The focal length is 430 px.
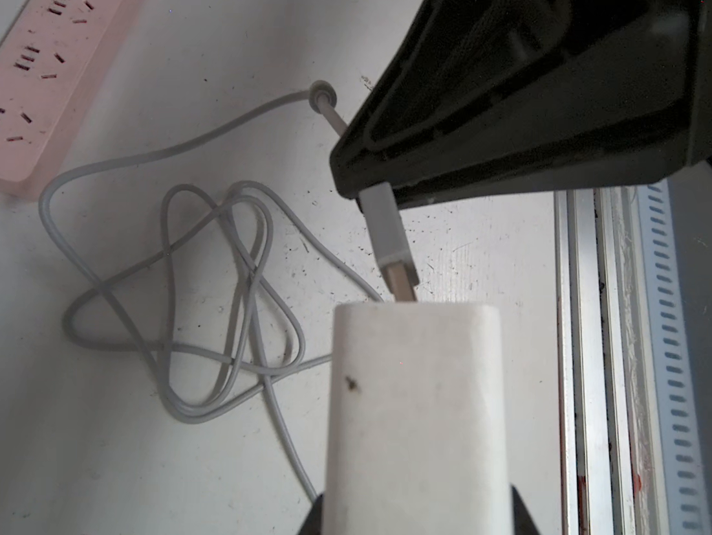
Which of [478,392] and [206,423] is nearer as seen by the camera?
[478,392]

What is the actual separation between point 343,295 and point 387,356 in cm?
23.7

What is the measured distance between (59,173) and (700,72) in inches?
13.03

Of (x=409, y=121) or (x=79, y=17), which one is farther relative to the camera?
(x=79, y=17)

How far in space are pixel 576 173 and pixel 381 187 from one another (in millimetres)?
48

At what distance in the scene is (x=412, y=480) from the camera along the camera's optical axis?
0.220ft

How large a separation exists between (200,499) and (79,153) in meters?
0.213

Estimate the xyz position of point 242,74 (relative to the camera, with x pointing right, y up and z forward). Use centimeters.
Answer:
(-8.3, 13.7, 34.1)

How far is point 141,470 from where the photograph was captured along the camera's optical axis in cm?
25.7

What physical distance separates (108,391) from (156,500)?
0.063m

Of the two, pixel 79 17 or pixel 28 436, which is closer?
pixel 28 436

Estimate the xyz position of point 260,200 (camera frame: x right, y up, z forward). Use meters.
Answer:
(-0.065, 0.044, 0.315)

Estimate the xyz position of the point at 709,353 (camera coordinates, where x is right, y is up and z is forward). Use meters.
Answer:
(0.318, -0.073, 0.358)

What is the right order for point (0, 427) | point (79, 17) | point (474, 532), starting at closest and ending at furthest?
point (474, 532) < point (0, 427) < point (79, 17)

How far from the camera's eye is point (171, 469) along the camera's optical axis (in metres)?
0.260

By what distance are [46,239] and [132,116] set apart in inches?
3.63

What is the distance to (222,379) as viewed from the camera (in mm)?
279

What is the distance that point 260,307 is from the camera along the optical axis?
296 mm

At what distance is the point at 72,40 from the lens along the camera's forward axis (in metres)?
0.290

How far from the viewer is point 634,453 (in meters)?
0.317

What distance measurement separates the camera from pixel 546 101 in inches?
3.14

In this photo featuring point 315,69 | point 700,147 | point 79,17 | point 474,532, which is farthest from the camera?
point 315,69

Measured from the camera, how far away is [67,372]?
0.866ft
